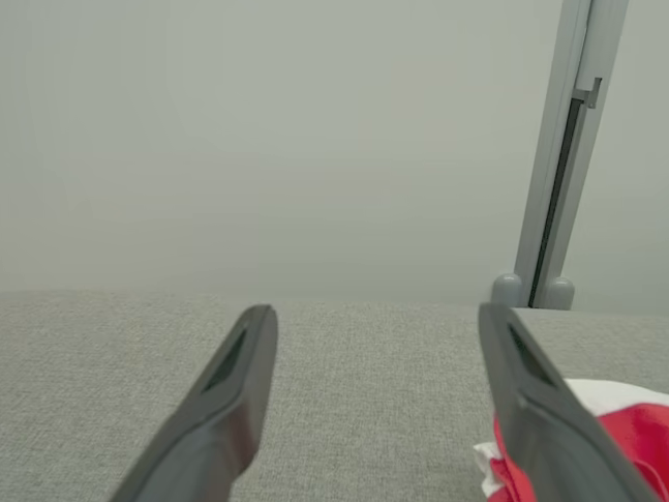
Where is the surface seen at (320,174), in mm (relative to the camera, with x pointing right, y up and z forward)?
(-17, 101, 683)

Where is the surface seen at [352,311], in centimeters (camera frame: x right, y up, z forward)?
(1.4, -4.5, 38.6)

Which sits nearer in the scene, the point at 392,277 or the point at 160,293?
the point at 160,293

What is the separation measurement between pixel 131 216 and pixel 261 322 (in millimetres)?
703

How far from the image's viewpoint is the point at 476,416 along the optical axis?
263 mm

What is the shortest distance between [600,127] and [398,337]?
442 mm

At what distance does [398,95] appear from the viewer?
0.63m

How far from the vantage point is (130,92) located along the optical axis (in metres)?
0.67

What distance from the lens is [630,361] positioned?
0.31 meters

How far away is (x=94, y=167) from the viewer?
71.8 cm

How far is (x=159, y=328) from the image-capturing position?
0.37 m

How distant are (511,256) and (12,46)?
0.69m

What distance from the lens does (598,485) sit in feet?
0.20

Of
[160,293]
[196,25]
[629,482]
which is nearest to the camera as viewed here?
[629,482]

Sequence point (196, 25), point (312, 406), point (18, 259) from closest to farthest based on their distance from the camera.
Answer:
point (312, 406)
point (196, 25)
point (18, 259)

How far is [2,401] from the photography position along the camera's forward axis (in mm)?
296

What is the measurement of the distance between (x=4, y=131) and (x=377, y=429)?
685mm

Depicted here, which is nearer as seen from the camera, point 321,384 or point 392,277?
point 321,384

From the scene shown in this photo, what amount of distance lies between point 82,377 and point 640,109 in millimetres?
641

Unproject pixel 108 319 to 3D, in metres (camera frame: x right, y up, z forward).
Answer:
(-0.163, -0.050, 0.384)

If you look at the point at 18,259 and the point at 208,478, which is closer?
the point at 208,478

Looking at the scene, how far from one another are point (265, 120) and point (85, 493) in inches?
20.12

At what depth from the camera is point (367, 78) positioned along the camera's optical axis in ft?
2.05
